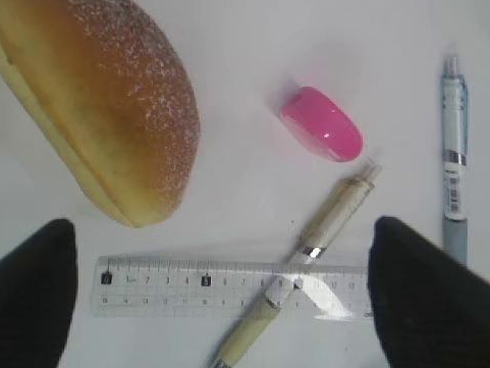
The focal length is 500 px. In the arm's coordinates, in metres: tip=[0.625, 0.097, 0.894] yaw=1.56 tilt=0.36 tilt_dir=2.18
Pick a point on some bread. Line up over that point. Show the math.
Bread: pixel (88, 62)
Where the gripper would land: (164, 174)
Gap right in the image ≈ -0.027 m
Gap up in the image ≈ 0.043 m
Image right, in the arm's axes = (cos(yaw), sin(yaw)) = (cos(1.56), sin(1.56)) = (0.011, 1.000)
Image up, in the arm's axes = (-sin(yaw), cos(yaw)) = (-1.000, 0.011)
Move = gap right × image right + gap up × image up = -0.027 × (0.011, 1.000) + 0.043 × (-1.000, 0.011) = (-0.043, -0.027) m
Goal = tip + move = (0.625, 0.097) + (-0.043, -0.027) = (0.582, 0.070) m
Distance to move = √((-0.043)² + (-0.027)²) = 0.051 m
Lined up before moving (within 0.02 m)? 0.051 ≥ 0.02, so no
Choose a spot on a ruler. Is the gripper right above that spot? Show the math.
Ruler: pixel (133, 286)
Where the gripper would land: (164, 174)
Gap right in the image ≈ -0.006 m
Gap up in the image ≈ -0.071 m
Image right, in the arm's axes = (cos(yaw), sin(yaw)) = (cos(1.56), sin(1.56)) = (0.011, 1.000)
Image up, in the arm's axes = (-sin(yaw), cos(yaw)) = (-1.000, 0.011)
Move = gap right × image right + gap up × image up = -0.006 × (0.011, 1.000) + (-0.071) × (-1.000, 0.011) = (0.071, -0.007) m
Goal = tip + move = (0.625, 0.097) + (0.071, -0.007) = (0.696, 0.090) m
Distance to move = √(0.071² + (-0.007)²) = 0.071 m
Lined up (within 0.02 m)? 0.071 ≥ 0.02, so no
